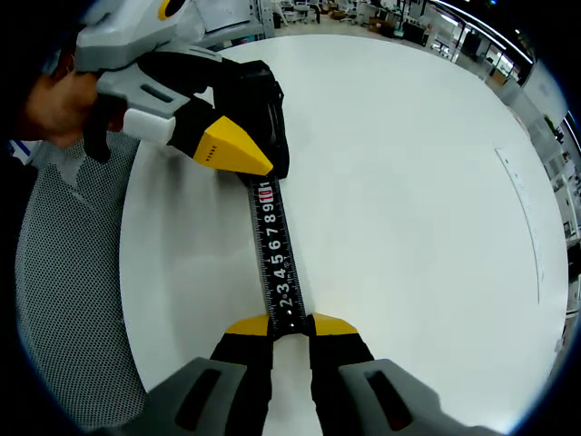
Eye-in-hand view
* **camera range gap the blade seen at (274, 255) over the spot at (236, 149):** 2.4 cm
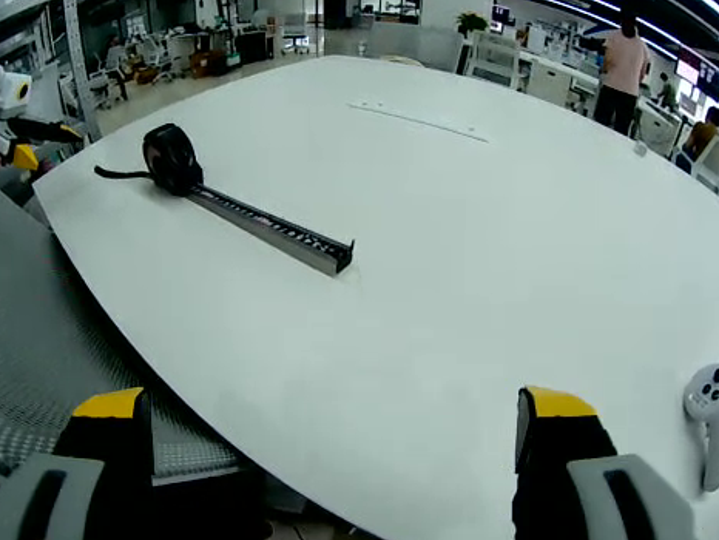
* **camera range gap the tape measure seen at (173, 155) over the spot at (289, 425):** 13.6 cm
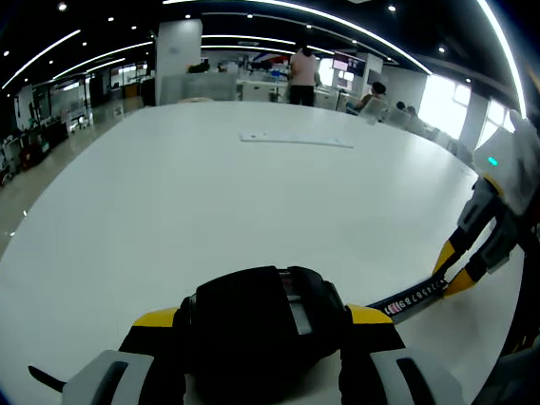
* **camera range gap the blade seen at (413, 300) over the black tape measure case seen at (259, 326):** 7.8 cm
